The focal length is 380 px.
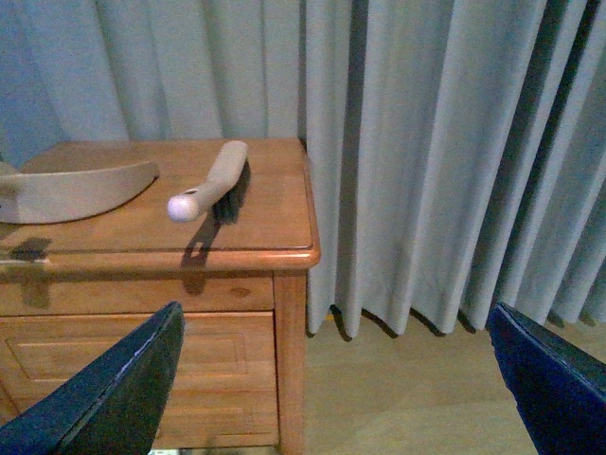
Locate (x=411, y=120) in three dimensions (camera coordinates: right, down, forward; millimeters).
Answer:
(208, -212, 720)

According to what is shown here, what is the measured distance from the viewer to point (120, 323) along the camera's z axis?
18.25 inches

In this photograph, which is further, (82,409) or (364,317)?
(364,317)

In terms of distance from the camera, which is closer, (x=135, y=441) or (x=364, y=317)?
(x=135, y=441)

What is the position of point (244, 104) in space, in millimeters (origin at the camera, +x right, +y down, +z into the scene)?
(-110, -242, 716)

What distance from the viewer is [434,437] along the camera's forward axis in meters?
0.734

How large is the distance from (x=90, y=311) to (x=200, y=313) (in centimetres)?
13.1

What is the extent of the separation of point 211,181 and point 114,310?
0.683 ft

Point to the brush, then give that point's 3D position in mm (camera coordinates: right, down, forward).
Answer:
(213, 181), at (-93, -53, 395)

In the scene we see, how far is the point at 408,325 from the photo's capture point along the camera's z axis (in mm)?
988

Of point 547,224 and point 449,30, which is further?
point 547,224

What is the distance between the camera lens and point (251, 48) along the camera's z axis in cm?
66.3

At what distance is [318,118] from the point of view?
681 millimetres

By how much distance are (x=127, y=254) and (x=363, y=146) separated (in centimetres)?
45.5

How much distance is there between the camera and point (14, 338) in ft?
1.550

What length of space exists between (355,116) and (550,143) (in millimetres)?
373

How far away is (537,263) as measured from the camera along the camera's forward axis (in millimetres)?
882

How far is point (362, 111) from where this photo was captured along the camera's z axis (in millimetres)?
668
